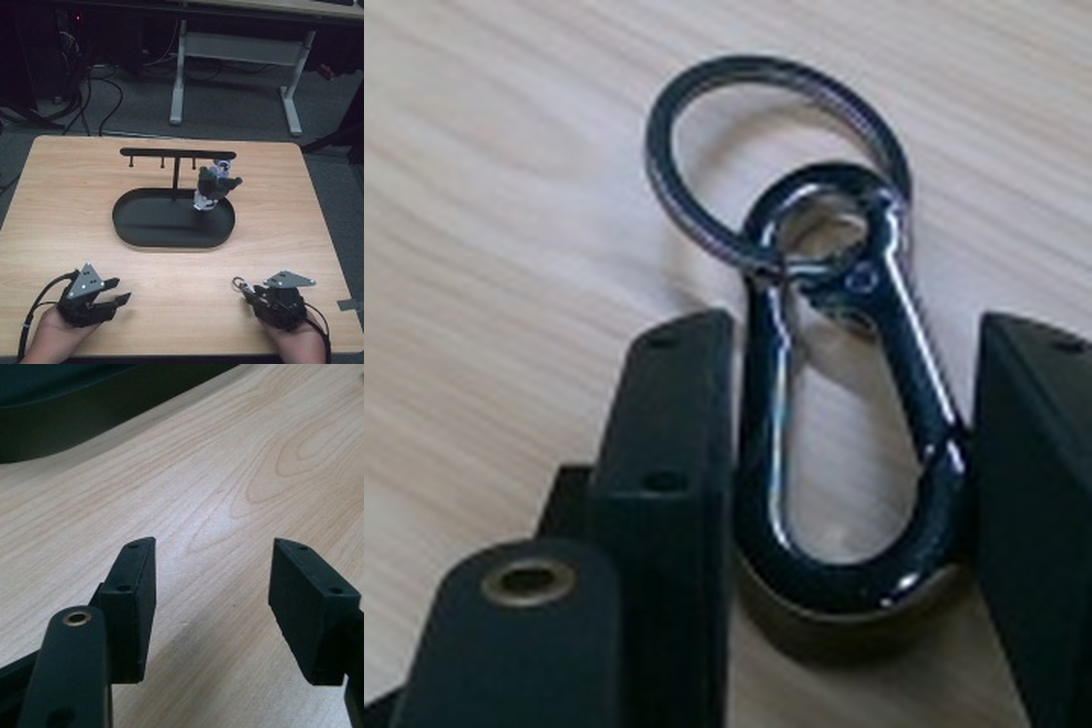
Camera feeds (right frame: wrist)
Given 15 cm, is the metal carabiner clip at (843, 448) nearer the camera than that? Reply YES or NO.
YES

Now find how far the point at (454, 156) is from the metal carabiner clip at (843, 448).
6.2 cm

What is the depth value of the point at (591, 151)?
13.2 cm

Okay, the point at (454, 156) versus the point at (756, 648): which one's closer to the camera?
The point at (756, 648)

